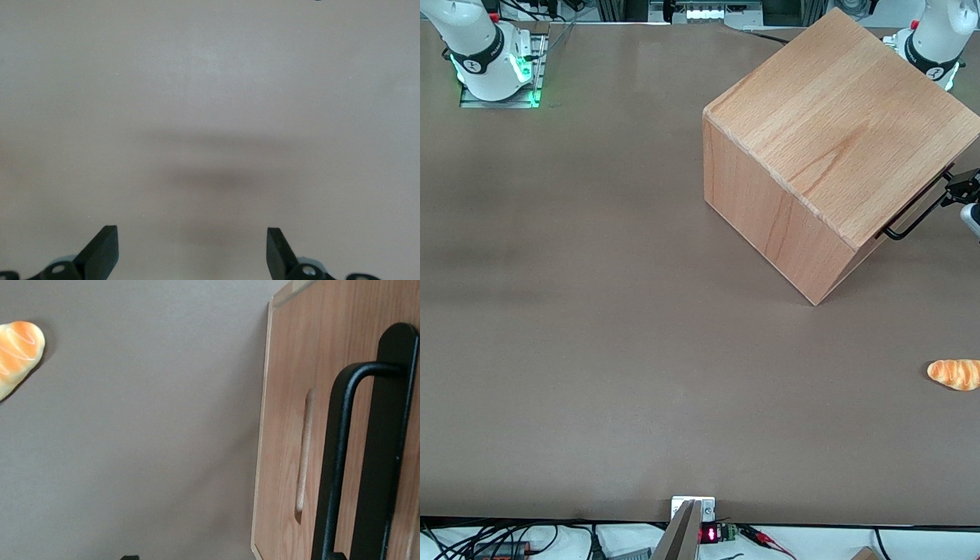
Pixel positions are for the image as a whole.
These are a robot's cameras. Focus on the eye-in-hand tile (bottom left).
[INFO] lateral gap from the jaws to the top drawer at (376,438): Right 7.8 cm.
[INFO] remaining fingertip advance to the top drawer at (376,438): 1.7 cm.
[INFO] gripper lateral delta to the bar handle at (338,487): Right 5.3 cm.
